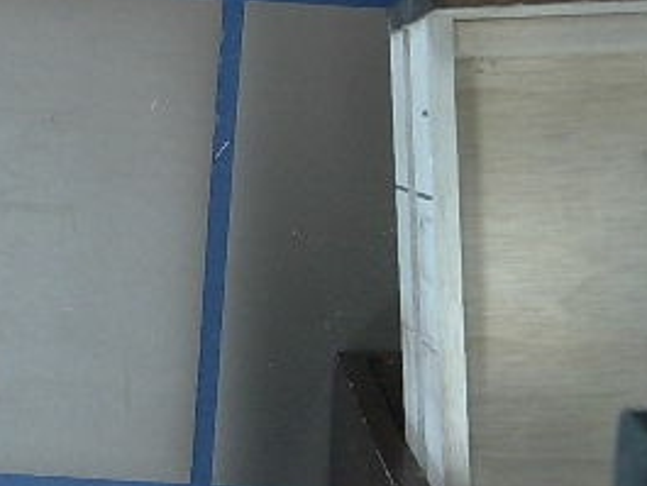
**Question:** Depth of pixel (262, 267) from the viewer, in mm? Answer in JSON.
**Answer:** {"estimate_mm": 526}

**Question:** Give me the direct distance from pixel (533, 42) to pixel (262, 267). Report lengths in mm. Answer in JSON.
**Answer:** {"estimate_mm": 182}

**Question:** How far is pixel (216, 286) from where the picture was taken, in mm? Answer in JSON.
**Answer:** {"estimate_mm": 526}

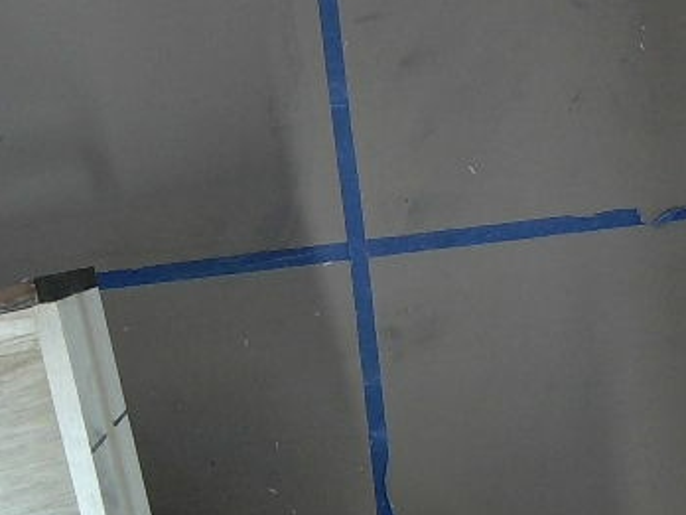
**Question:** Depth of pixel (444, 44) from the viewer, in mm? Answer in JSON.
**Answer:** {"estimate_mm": 473}

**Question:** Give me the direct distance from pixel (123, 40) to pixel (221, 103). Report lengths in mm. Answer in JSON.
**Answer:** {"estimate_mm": 59}

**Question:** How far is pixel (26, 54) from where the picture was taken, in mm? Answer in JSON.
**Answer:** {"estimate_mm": 467}

